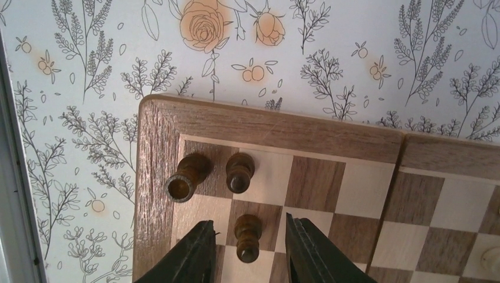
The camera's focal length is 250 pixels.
(1) How far to go forward till I'm level with the pawn at x=249, y=224?
Solution: About 36 millimetres.
(2) How far to the side of the end effector does the pawn at x=249, y=224 lie?
Solution: Maybe 4 millimetres left.
